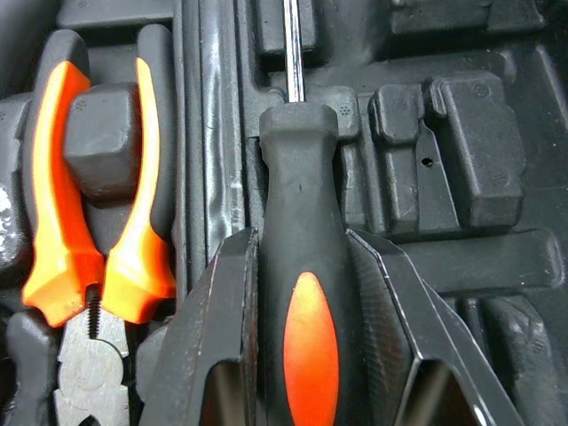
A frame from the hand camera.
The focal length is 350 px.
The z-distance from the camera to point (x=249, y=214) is 4 inches.
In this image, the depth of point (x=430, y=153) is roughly 5 inches.
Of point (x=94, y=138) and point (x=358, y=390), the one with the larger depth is point (x=94, y=138).
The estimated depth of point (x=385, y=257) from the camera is 3 inches.
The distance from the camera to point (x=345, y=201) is 4 inches.
